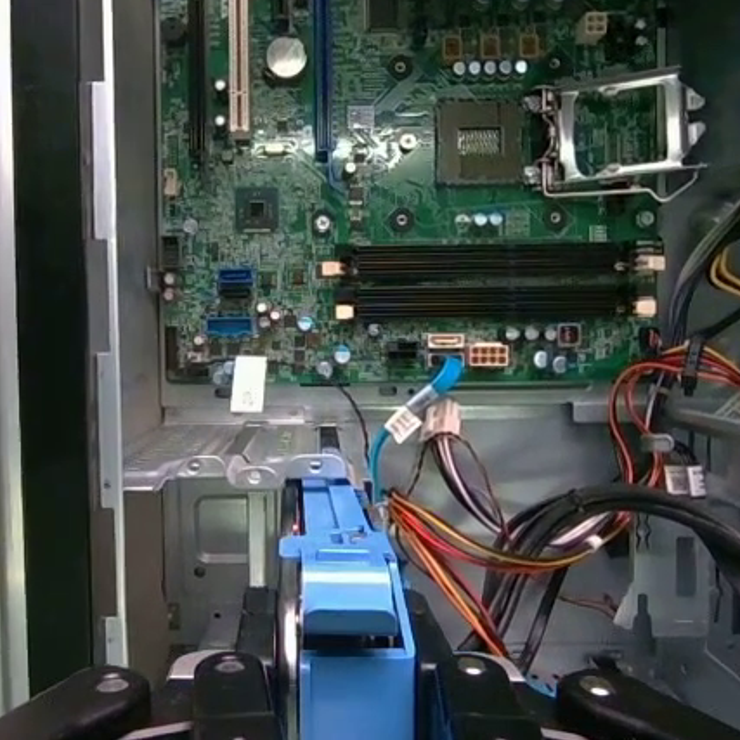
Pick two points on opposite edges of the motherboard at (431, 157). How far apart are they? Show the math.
Physical span ≈ 24.0 cm
Opposite edges: (162, 157), (652, 157)
Apparent span = 652 - 162 = 490 px
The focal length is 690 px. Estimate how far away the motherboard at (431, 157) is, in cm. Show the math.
Distance = focal length * physical span / apparent span = 690 * 24.0 / 490 = 33.8 cm
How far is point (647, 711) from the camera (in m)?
0.097
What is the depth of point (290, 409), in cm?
35.0
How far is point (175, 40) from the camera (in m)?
0.335
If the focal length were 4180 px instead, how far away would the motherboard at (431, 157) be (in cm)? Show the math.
Distance = focal length * physical span / apparent span = 4180 * 24.0 / 490 = 204.7 cm
